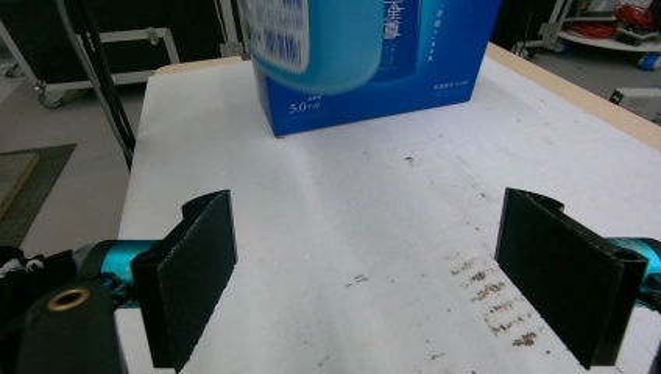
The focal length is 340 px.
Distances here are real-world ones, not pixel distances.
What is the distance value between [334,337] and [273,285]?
5.4 cm

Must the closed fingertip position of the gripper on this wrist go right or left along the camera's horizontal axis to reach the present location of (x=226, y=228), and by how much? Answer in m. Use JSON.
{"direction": "left", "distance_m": 0.039}

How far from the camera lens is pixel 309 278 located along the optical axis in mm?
232

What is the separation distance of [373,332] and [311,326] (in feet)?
0.124

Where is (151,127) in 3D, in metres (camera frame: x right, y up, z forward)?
(-0.202, 0.068, 0.384)

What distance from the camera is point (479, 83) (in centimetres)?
46.0

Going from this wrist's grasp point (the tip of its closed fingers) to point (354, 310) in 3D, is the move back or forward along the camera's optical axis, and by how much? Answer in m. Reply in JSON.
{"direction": "forward", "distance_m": 0.101}

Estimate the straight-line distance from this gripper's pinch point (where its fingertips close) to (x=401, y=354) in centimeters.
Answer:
12.4

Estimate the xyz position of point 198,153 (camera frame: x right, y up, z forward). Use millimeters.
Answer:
(-133, 34, 344)

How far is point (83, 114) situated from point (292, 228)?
201.2 cm

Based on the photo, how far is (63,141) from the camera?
157.8 centimetres

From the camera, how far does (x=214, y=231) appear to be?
89 mm

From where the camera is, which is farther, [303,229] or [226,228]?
[303,229]

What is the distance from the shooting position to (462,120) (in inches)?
15.17

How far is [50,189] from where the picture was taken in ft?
4.324

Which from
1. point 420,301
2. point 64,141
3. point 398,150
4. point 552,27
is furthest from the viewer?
point 552,27

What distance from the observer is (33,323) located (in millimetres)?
52

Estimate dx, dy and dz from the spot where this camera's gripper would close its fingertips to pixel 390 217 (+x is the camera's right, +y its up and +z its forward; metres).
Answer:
(0.040, -0.018, 0.162)

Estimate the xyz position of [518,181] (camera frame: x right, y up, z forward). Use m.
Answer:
(0.171, 0.005, 0.305)

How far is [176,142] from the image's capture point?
359 millimetres

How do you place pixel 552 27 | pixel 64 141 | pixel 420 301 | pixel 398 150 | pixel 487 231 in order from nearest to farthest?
1. pixel 420 301
2. pixel 487 231
3. pixel 398 150
4. pixel 64 141
5. pixel 552 27

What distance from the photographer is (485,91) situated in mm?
441

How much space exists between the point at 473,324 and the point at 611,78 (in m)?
2.660

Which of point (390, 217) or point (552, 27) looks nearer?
point (390, 217)

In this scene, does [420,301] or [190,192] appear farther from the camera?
[190,192]

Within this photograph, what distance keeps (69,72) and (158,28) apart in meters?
0.518

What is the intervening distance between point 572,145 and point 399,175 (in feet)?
0.629
